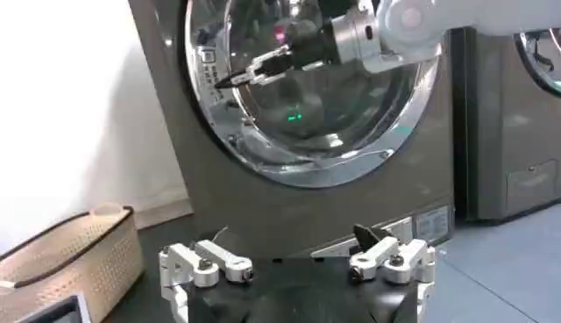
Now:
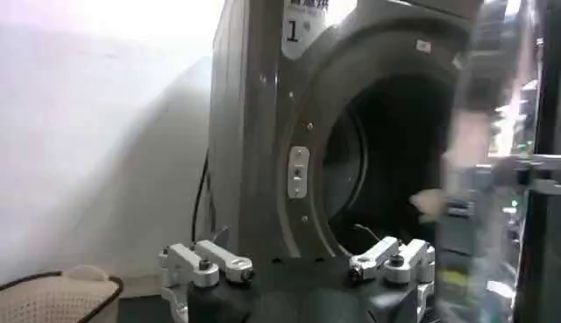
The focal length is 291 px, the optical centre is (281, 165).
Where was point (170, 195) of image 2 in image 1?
[162, 135]
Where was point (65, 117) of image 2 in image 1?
[46, 88]
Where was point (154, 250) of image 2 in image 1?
[165, 184]
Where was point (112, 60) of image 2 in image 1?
[63, 22]
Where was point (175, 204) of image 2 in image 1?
[170, 143]
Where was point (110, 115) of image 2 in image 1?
[84, 76]
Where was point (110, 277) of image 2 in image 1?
[123, 207]
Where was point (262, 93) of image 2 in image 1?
[146, 20]
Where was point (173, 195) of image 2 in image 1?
[165, 135]
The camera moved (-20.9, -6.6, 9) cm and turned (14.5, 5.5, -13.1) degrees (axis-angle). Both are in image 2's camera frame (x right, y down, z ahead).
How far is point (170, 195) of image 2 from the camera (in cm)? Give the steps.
Match in image 1: (162, 135)
Lens distortion: small
Corrected for the turn = (162, 135) rotated by (-14.5, -5.5, 13.1) degrees = (131, 178)
Shift in x = 131 - 170 = -39 px
Pixels from centre = 131 - 281 = -150 px
Depth = (focal length * move right - pixels from centre * move ahead) / shift = (291 * (-20.9) - (-150) * 9) / (-39) = (-6081.9 - (-1350)) / (-39) = -4731.9 / (-39) = 121.3 cm
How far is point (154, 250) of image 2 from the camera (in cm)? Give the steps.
Match in image 1: (165, 184)
Lens distortion: small
Corrected for the turn = (165, 184) rotated by (-14.5, -5.5, 13.1) degrees = (116, 230)
Shift in x = 116 - 154 = -38 px
Pixels from centre = 116 - 281 = -165 px
Depth = (focal length * move right - pixels from centre * move ahead) / shift = (291 * (-20.9) - (-165) * 9) / (-38) = (-6081.9 - (-1485)) / (-38) = -4596.9 / (-38) = 121.0 cm
